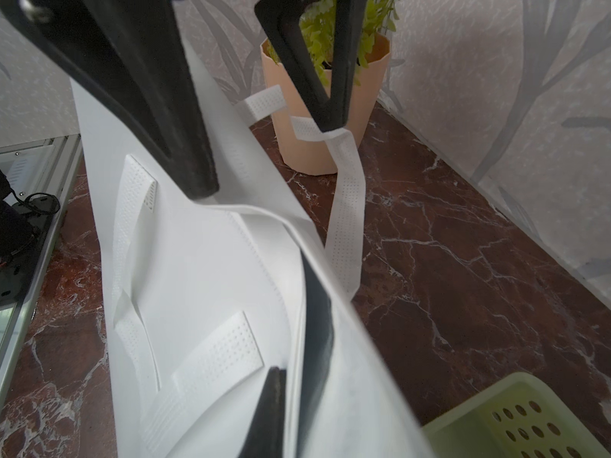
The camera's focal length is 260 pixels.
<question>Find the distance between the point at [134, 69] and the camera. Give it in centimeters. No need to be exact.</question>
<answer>about 6cm</answer>
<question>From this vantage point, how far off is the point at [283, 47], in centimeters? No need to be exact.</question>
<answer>about 14cm</answer>
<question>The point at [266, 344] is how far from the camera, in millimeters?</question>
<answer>about 101mm</answer>
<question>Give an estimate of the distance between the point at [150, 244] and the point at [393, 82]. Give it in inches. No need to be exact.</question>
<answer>about 27in</answer>
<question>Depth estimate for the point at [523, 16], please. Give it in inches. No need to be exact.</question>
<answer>about 16in</answer>
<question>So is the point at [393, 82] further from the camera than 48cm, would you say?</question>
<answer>yes</answer>
